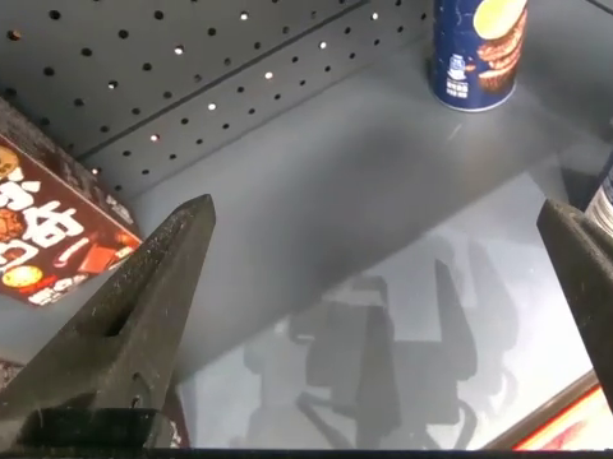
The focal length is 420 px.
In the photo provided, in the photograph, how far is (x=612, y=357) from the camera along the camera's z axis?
86mm

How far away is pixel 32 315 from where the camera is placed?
1.038ft

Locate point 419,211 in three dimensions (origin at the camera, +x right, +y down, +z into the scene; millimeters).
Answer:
(78, -12, 287)

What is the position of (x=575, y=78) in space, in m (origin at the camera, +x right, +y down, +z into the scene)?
(0.210, -0.118, 0.315)

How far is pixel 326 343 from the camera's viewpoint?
0.841 ft

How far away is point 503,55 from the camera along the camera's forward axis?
273 mm

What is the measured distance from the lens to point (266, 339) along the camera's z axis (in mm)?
266

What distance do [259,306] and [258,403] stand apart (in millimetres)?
59

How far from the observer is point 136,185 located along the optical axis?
0.346 m

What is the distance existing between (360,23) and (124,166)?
21.1cm

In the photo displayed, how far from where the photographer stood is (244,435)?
0.241 meters

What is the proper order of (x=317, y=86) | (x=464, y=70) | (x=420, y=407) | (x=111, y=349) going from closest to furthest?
(x=111, y=349)
(x=420, y=407)
(x=464, y=70)
(x=317, y=86)

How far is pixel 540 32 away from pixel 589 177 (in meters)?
0.154

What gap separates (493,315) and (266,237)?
15.8 cm

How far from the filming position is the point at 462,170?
29.5 cm

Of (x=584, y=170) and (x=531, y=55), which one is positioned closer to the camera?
(x=584, y=170)

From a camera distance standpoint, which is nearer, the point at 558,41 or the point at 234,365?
the point at 234,365

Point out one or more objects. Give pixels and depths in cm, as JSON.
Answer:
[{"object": "brown box", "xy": [12, 236], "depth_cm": 26.1}]
